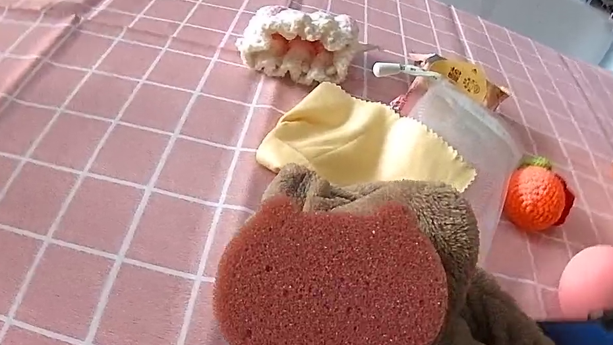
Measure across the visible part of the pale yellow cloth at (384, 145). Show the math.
Actual span ~ 11.7 cm
Endpoints: (278, 121), (469, 165)
Apparent span = sqrt((469 - 278)**2 + (165 - 121)**2) = 196 px
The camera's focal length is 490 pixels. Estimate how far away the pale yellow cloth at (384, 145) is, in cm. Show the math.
Distance from the camera = focal length * actual span / apparent span = 490 * 11.7 / 196 = 29.2 cm
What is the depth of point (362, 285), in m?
0.130
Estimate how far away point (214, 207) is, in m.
0.245
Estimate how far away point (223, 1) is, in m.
0.392
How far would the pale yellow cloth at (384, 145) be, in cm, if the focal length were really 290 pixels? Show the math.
Distance from the camera = focal length * actual span / apparent span = 290 * 11.7 / 196 = 17.3 cm
